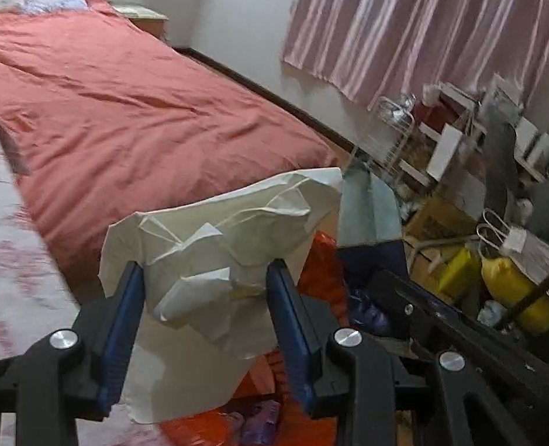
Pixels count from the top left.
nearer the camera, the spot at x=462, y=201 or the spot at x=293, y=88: spot at x=462, y=201
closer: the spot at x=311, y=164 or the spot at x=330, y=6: spot at x=311, y=164
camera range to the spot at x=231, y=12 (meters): 2.59
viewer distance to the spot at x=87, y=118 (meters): 0.85
